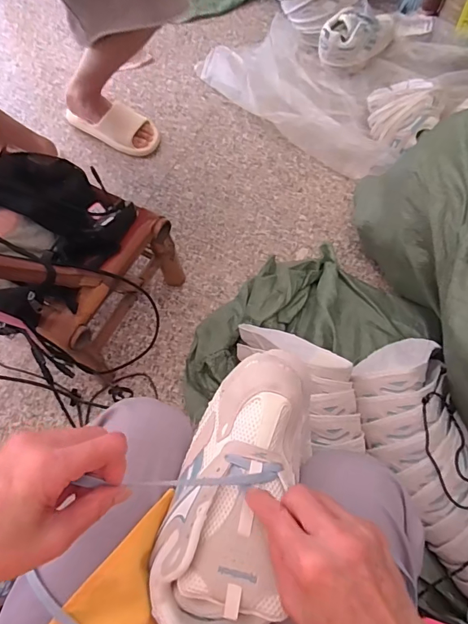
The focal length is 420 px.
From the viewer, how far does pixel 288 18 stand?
4.339 feet

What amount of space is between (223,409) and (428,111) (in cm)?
97.4

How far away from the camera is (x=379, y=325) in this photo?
94.4 cm

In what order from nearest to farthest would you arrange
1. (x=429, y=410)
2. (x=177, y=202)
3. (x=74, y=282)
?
(x=74, y=282) < (x=429, y=410) < (x=177, y=202)

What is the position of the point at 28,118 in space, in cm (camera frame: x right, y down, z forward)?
(-61.2, -57.4, 127.4)

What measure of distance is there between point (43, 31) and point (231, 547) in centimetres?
171.6

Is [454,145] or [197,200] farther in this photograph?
[197,200]

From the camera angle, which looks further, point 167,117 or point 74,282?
point 167,117

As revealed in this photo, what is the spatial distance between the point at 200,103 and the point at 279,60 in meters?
0.254

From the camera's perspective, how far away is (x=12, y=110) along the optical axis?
1289mm

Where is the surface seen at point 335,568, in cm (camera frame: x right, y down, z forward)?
(6.1, 15.6, 25.1)

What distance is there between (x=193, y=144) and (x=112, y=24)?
1.207ft

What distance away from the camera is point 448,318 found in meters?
0.714

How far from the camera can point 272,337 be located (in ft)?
2.911

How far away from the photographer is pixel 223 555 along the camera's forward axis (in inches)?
12.77

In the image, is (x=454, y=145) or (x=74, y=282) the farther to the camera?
(x=454, y=145)

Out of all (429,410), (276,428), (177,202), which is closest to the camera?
(276,428)

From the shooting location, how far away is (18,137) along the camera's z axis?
92.0 centimetres

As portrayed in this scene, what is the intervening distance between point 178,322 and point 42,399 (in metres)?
0.333

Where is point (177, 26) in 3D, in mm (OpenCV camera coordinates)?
(-186, -932, 1434)

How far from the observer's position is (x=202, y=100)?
1279mm

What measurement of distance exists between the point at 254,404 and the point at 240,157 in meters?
0.945

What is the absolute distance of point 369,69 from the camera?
4.292 feet
